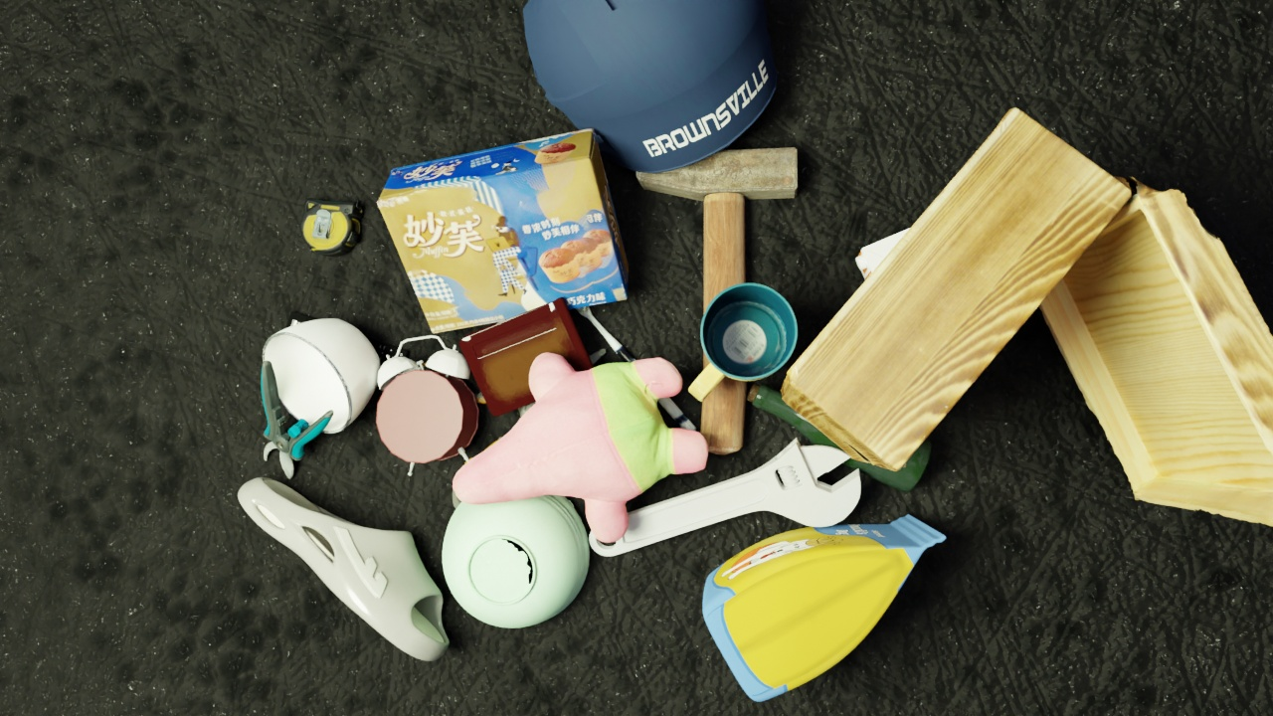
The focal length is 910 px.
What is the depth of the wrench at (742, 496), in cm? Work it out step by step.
Edges: (588, 538), (859, 499)
Real size across the line of sight ≈ 26.4 cm
Size in pixels = sqrt((859 - 588)^2 + (538 - 499)^2) = 274 px
Distance from the camera = focal length * real size / size in pixels = 910 * 26.4 / 274 = 87.7 cm
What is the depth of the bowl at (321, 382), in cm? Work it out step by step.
Edges: (262, 359), (380, 359)
Real size across the line of sight ≈ 12.0 cm
Size in pixels = 380 - 262 = 118 px
Distance from the camera = focal length * real size / size in pixels = 910 * 12.0 / 118 = 92.5 cm
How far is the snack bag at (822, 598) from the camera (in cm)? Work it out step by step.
Edges: (724, 661), (945, 535)
Real size across the line of sight ≈ 22.6 cm
Size in pixels = sqrt((945 - 724)^2 + (661 - 535)^2) = 254 px
Distance from the camera = focal length * real size / size in pixels = 910 * 22.6 / 254 = 81.0 cm
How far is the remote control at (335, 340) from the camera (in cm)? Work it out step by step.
Edges: (292, 321), (380, 365)
Real size across the line of sight ≈ 10.6 cm
Size in pixels = sqrt((380 - 292)^2 + (365 - 321)^2) = 98 px
Distance from the camera = focal length * real size / size in pixels = 910 * 10.6 / 98 = 98.4 cm
